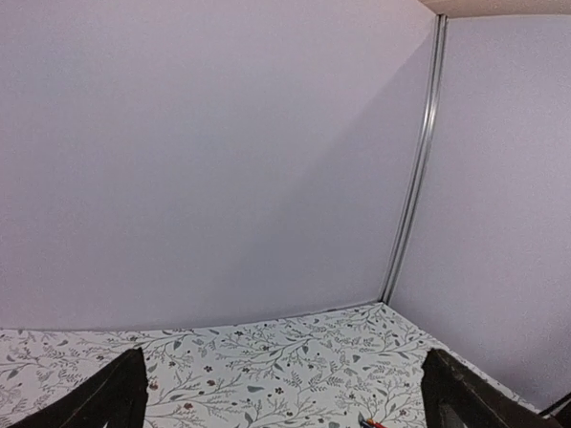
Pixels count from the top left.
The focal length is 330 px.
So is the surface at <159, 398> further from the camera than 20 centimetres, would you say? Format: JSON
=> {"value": true}
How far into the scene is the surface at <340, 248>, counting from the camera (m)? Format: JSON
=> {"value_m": 0.860}
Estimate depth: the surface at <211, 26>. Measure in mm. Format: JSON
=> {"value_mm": 536}
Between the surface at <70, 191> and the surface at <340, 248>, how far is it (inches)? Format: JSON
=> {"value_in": 25.8}
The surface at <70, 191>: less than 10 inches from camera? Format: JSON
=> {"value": false}
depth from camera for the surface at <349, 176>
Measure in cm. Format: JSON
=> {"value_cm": 80.5}
